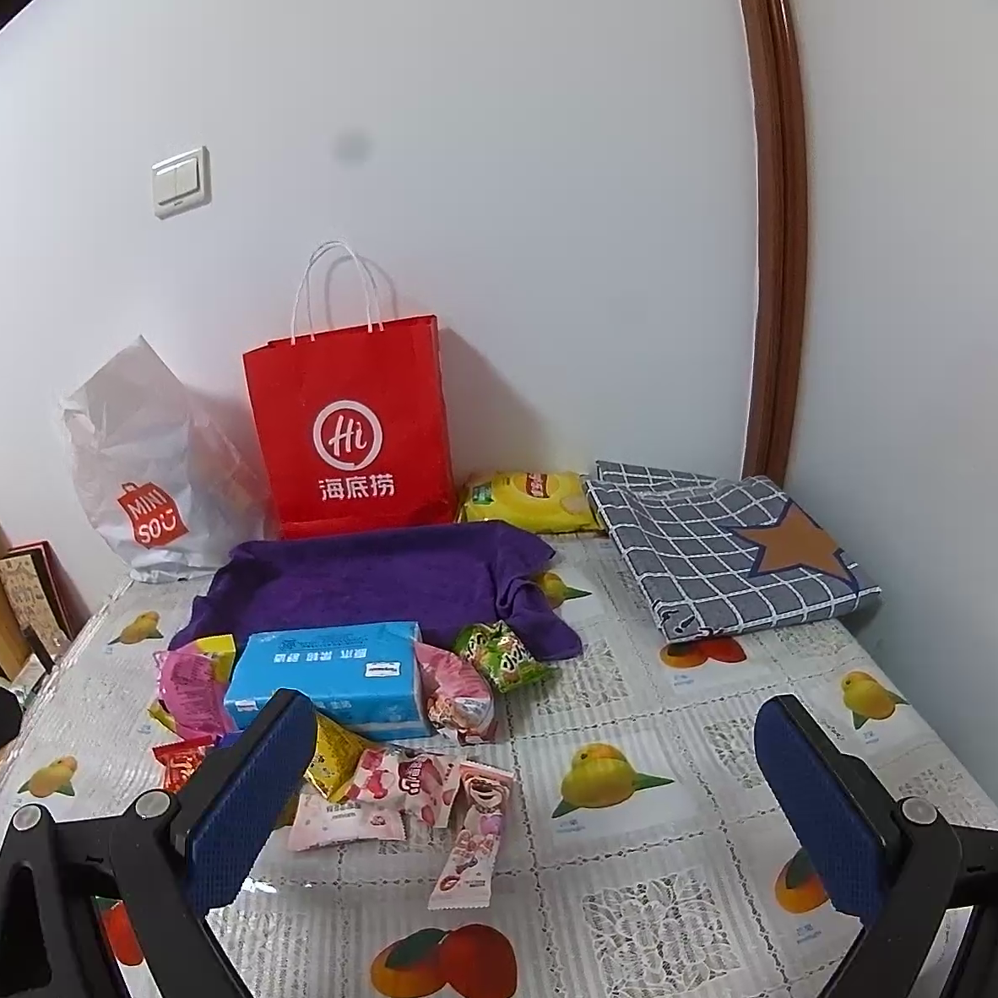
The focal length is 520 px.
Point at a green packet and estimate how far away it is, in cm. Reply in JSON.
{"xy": [506, 658], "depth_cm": 40.2}
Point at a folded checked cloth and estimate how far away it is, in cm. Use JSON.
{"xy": [729, 548], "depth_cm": 58.1}
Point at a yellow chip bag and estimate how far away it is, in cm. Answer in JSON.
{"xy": [527, 497], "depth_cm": 65.8}
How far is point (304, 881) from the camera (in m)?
0.26
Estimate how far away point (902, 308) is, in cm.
40.9
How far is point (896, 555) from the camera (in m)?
0.48
